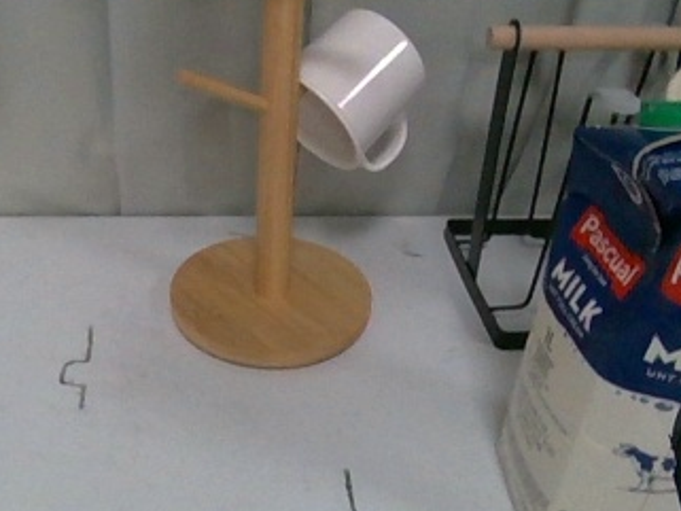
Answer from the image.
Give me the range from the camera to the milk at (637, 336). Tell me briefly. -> Looks like 32.1 cm.
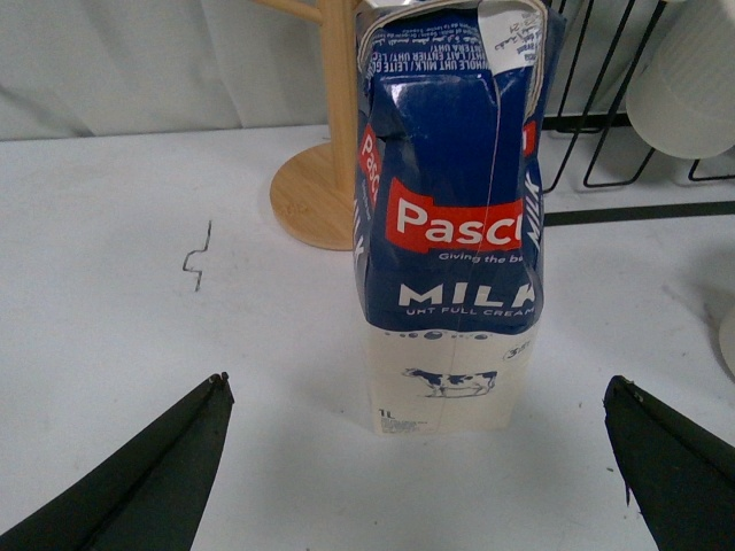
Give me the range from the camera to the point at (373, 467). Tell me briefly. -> Looks like 23.5 cm.
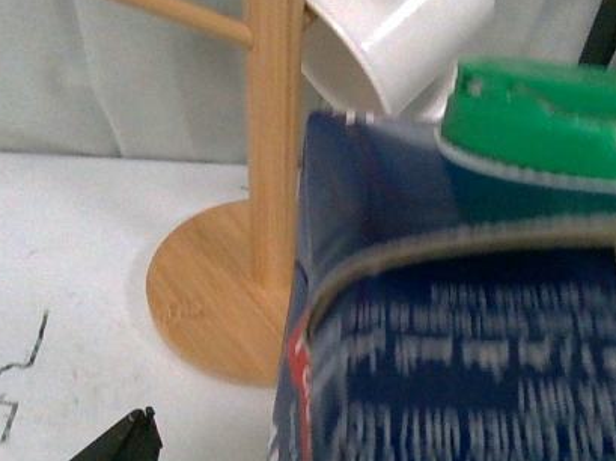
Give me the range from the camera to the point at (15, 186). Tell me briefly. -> Looks like 37.3 cm.
